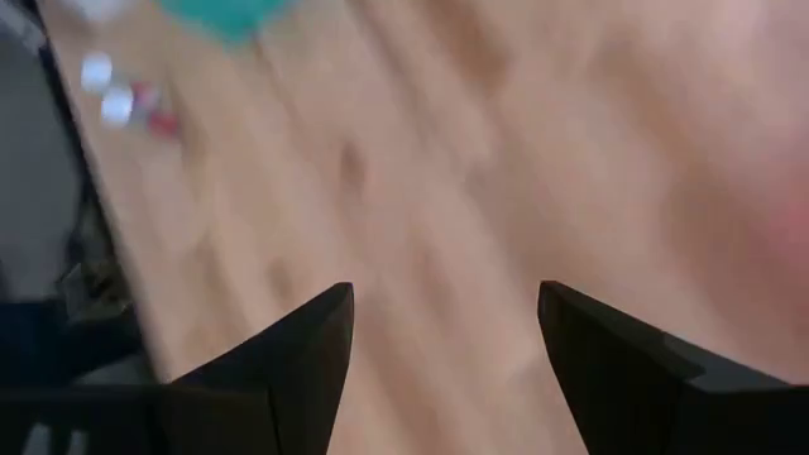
I need to center on the white cap at (119, 96). Shift left or right?
A: right B: left
Answer: B: left
vertical distance from gripper axis to the white cap at (119, 96) (tool frame)?
A: down by 39 mm B: up by 39 mm
Answer: B: up by 39 mm
What distance separates the white cap at (119, 96) from the camera?
A: 344 mm B: 618 mm
Answer: A: 344 mm
